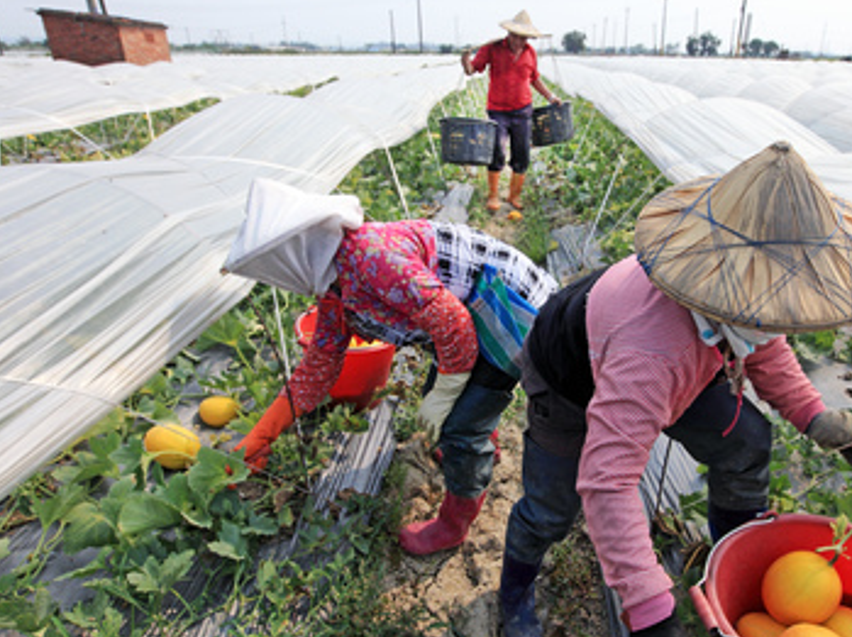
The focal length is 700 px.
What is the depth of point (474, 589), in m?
1.706
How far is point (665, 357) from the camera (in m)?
1.010
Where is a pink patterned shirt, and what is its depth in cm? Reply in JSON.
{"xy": [648, 408], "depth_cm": 100.1}
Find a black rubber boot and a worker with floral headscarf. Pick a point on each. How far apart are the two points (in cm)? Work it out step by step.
Black rubber boot: at (521, 608), depth ≈ 156.7 cm
Worker with floral headscarf: at (396, 313), depth ≈ 145.1 cm
Difference across the image ≈ 70.4 cm
Depth difference = 156.7 − 145.1 = 11.6 cm
Distance = √(difference across the image² + depth difference²) = √(70.4² + 11.6²) = 71.3 cm
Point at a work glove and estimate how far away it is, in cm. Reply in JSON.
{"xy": [845, 438], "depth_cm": 132.4}
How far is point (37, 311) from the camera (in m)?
1.312
